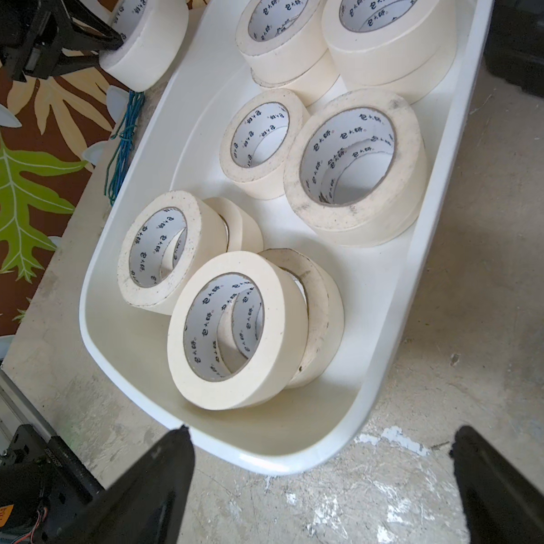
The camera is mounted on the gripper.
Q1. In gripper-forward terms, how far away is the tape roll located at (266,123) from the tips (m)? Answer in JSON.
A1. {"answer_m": 0.35}

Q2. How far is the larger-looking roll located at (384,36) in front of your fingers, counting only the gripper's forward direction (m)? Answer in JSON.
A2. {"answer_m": 0.25}

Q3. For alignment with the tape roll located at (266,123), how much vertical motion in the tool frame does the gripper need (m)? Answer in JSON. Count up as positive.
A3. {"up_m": 0.07}

